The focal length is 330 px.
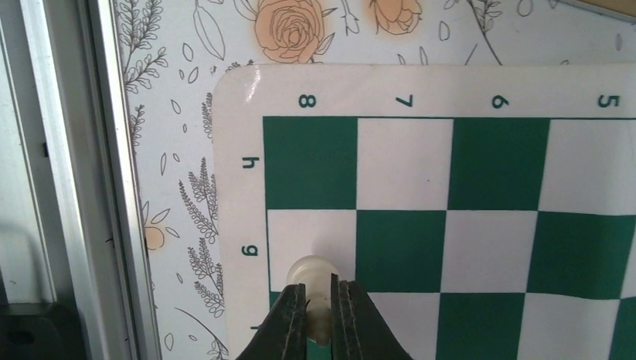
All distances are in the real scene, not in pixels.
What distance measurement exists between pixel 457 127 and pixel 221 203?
9.9cm

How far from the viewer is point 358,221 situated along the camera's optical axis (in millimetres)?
137

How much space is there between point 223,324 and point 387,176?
98 mm

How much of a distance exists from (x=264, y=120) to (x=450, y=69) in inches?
2.89

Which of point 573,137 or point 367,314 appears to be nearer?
point 367,314

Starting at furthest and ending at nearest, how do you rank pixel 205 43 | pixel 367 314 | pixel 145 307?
1. pixel 145 307
2. pixel 205 43
3. pixel 367 314

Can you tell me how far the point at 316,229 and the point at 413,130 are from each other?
0.056 m

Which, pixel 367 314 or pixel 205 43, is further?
pixel 205 43

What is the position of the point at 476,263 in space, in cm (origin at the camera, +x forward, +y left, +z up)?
(13.9, -6.7, -3.6)

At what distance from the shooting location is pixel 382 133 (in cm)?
13.0

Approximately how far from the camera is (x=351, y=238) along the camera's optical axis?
138 mm

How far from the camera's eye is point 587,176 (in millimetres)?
131

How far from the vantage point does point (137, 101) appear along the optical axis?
131 millimetres

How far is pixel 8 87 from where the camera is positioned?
12.7cm

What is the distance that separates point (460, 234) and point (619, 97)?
79 mm

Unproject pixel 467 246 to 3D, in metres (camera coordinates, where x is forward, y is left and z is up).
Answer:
(0.138, -0.063, -0.028)

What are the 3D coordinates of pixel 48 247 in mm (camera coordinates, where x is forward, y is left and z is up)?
(139, 115, -29)

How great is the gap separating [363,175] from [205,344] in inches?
4.14

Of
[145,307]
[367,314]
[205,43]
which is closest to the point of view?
[367,314]

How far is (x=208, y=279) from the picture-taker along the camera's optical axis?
14.4cm

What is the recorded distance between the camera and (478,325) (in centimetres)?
14.5

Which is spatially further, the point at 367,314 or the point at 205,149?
the point at 205,149

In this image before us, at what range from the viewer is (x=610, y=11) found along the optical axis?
12.1cm
